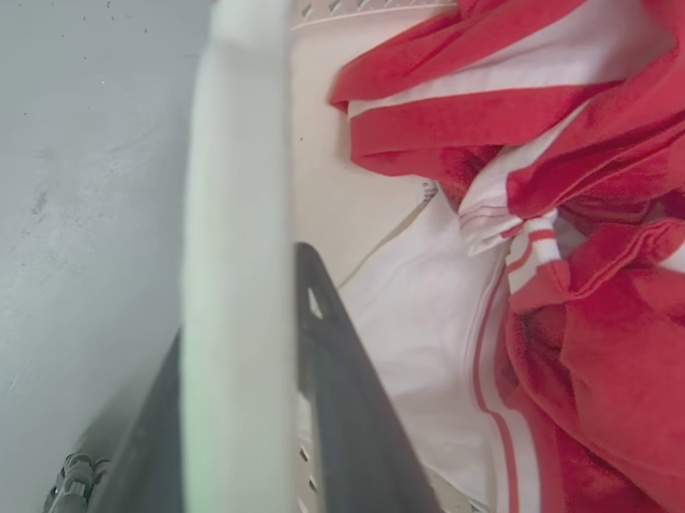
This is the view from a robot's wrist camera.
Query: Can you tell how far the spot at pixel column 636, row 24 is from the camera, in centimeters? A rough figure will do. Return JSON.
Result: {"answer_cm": 17}
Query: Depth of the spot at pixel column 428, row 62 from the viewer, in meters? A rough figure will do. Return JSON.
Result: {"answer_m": 0.18}
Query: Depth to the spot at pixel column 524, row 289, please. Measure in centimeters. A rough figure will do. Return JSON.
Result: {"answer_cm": 21}
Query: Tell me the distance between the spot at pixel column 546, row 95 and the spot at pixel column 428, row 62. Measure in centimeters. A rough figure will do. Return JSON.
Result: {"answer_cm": 4}
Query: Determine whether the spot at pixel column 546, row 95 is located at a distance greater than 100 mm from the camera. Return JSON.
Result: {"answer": true}
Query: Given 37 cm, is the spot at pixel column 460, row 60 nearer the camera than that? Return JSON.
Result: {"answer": true}
